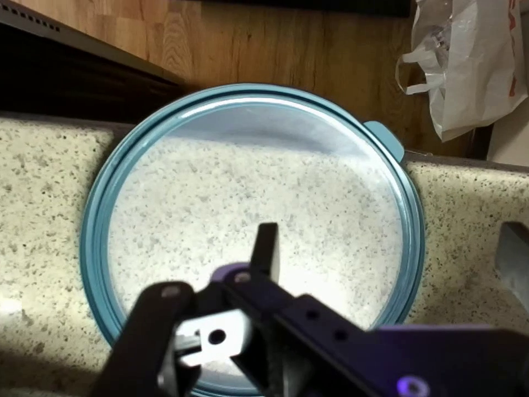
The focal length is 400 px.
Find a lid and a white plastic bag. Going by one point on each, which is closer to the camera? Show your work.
Lid: at (250, 156), depth ≈ 35.4 cm
White plastic bag: at (465, 33), depth ≈ 89.2 cm
Compare the depths: 35.4 < 89.2
Answer: lid
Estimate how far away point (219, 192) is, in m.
0.357
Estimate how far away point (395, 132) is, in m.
1.225
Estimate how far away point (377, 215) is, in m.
0.375
